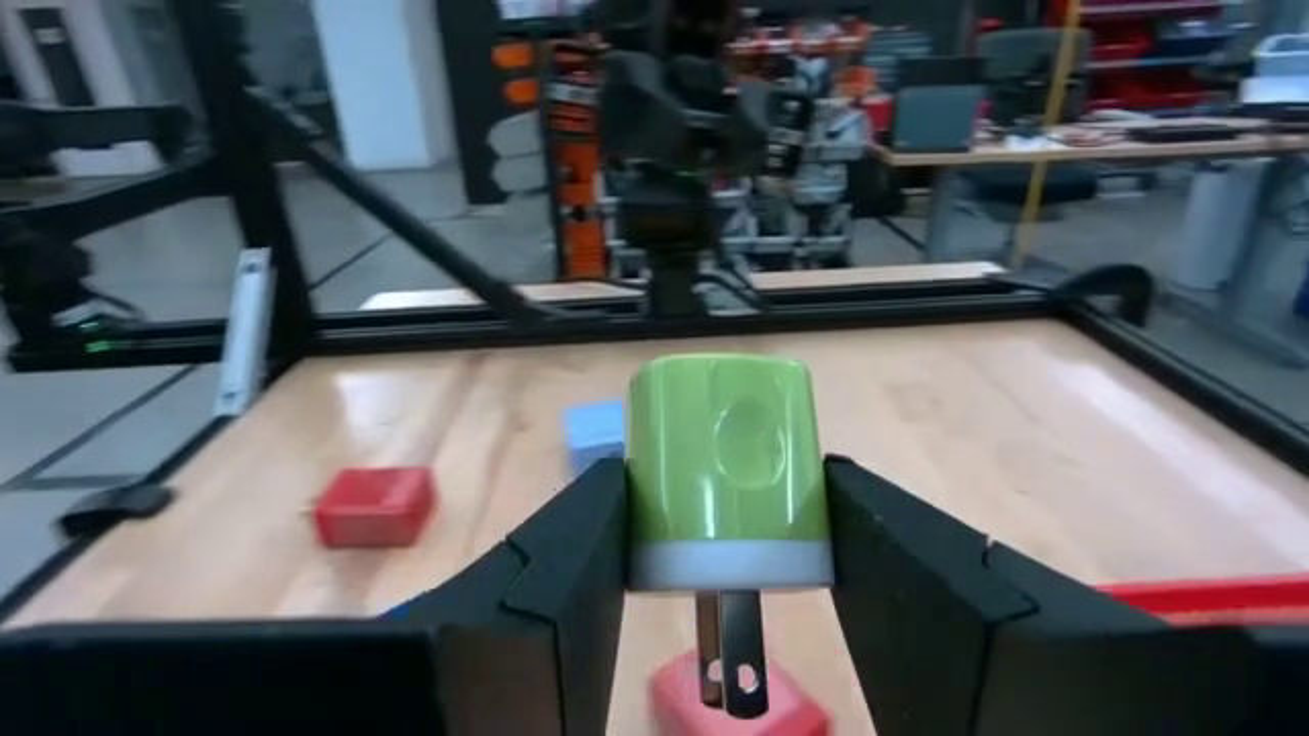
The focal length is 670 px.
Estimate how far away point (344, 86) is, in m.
4.624
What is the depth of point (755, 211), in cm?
222.3
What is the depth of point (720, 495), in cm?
9.1
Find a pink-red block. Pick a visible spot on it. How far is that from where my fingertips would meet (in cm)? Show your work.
Where the fingertips would meet: pixel (721, 483), depth ≈ 10.9 cm
Pink-red block: pixel (375, 503), depth ≈ 37.1 cm
Forward = object depth - fingertip depth = 37.1 - 10.9 = 26.2 cm
Right of the fingertips ≈ -16.9 cm
Down from the fingertips ≈ 5.6 cm
Distance = sqrt(forward^2 + right^2 + down^2) = sqrt(26.2^2 + (-16.9)^2 + 5.6^2) = 31.7 cm
